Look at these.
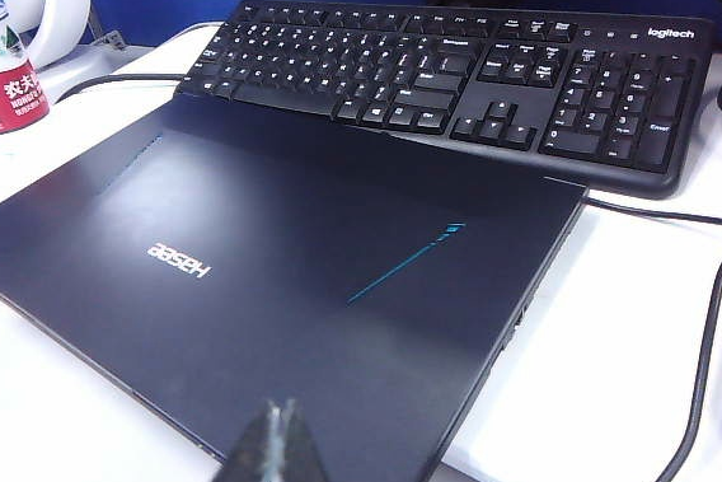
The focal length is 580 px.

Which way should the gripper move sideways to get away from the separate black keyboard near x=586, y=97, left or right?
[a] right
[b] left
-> b
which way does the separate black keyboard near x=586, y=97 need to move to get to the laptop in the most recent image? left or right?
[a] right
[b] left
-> b
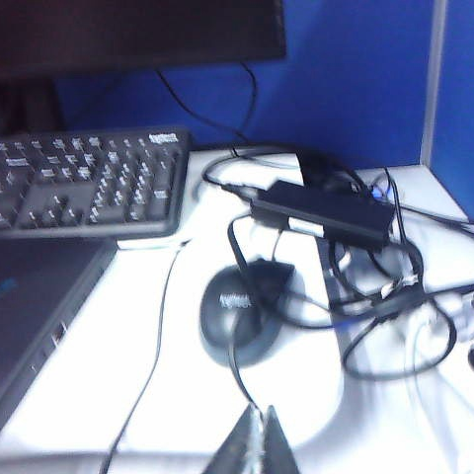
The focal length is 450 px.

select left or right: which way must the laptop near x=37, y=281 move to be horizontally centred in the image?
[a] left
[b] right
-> b
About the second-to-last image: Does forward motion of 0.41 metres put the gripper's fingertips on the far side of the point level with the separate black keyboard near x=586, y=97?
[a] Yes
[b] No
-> a
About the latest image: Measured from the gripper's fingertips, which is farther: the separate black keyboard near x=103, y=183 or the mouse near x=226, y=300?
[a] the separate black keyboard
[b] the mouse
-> a
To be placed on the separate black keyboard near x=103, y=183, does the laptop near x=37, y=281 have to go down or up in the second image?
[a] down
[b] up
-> b
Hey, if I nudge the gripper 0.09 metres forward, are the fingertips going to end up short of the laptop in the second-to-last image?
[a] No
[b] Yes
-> b
